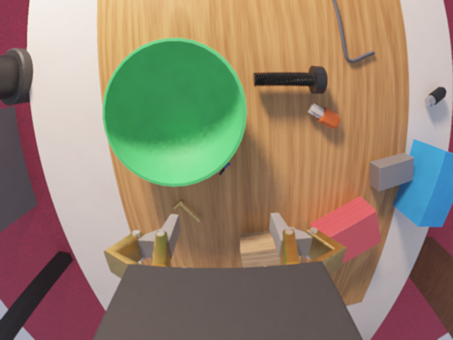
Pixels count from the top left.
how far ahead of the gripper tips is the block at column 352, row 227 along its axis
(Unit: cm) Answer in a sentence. Counting only the direction the gripper points, the block at column 352, row 227 is ahead of the jaw tips by 7.1 cm.
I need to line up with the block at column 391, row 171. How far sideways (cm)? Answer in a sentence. Centering the tool tip on the block at column 391, row 171 calls for a sideways translation of 20.9 cm right.
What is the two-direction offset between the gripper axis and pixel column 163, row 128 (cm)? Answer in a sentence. The lateral and vertical move bringing the gripper in line with pixel column 163, row 128 is 6.8 cm left and 4.9 cm up.
